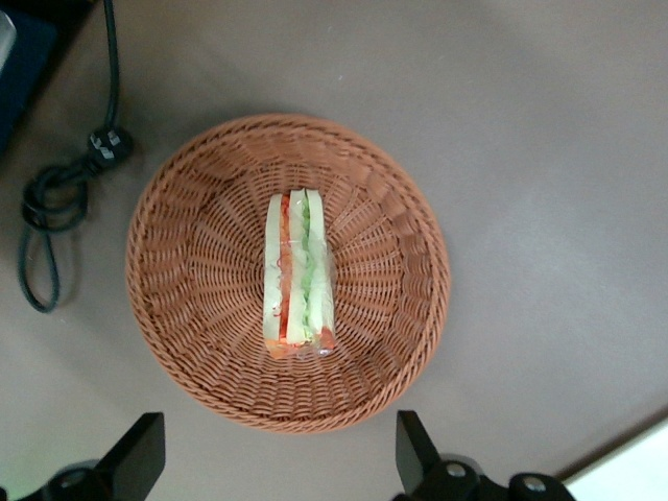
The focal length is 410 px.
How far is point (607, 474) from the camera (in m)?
0.417
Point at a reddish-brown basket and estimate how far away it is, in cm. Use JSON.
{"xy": [195, 242], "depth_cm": 40.0}
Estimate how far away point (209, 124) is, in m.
0.388
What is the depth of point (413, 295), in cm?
37.2
